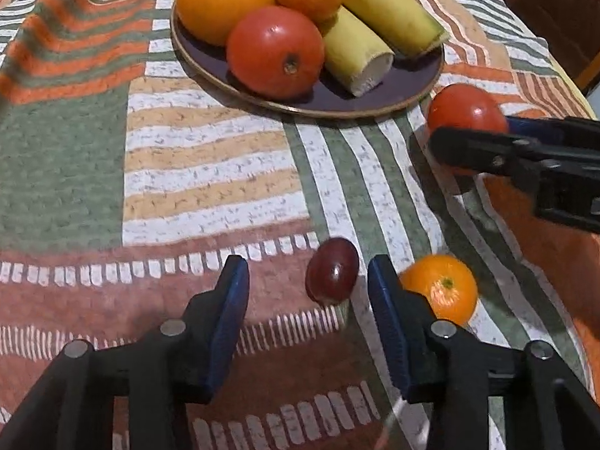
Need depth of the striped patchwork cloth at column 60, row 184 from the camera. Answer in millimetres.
Around 134 millimetres.

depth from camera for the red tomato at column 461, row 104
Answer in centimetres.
That's 14.9 centimetres.

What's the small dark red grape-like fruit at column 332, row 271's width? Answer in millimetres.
Roughly 20 millimetres.

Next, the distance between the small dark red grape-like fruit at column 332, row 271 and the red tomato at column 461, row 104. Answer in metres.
It comes to 0.098 metres.

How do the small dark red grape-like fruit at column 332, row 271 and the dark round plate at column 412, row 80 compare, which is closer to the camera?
It's the small dark red grape-like fruit.

